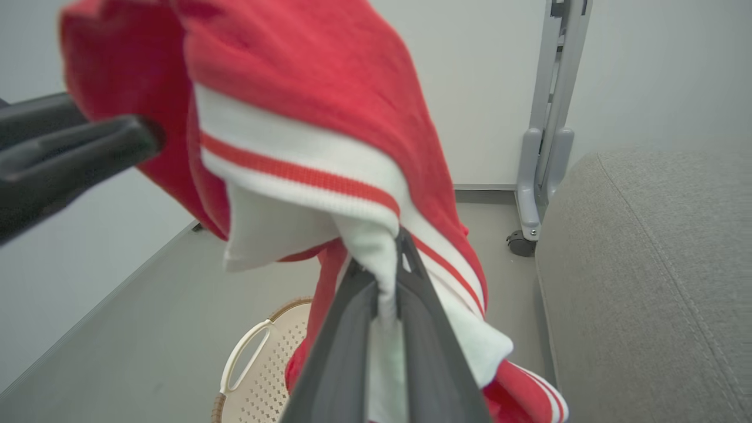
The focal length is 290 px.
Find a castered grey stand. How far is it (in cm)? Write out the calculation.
Position in the image: (547, 138)
Edges: (529, 123), (572, 130)
Apparent span = sqrt((572 - 529)^2 + (130 - 123)^2) = 44 px
True span: about 9.3 cm
Depth = focal length * true span / apparent span = 290 * 9.3 / 44 = 61.3 cm
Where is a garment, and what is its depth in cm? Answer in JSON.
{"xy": [275, 86], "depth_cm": 6.3}
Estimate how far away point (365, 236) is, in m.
0.08
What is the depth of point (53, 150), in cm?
6.7
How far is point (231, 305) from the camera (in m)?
0.70
